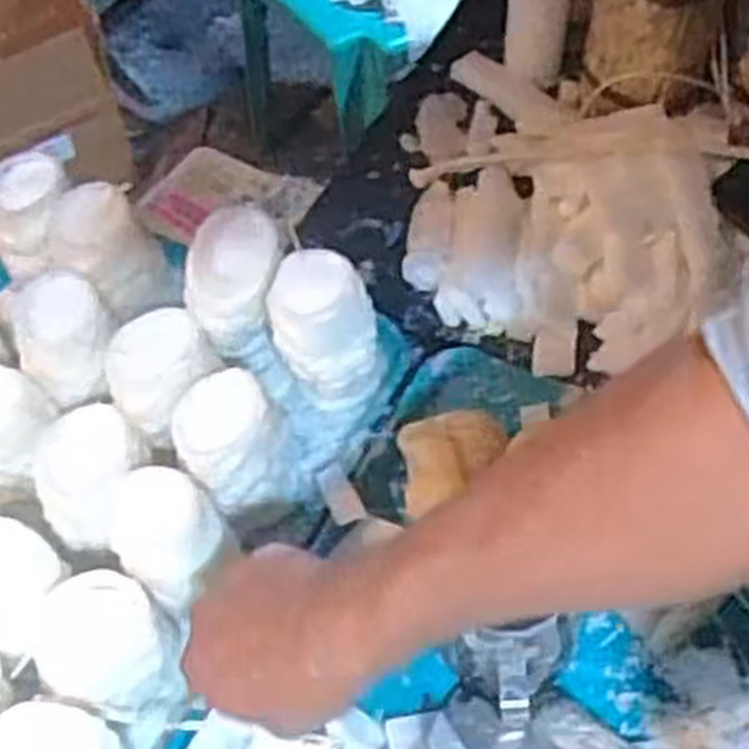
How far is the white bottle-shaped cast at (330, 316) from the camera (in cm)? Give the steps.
Edge pixels: (329, 249), (329, 403)
Physical size ≈ 10.5 cm
Size in pixels = 403 - 249 = 154 px
Focal length ≈ 1100 px
Depth = focal length × physical size / size in pixels = 1100 × 10.5 / 154 = 75.0 cm
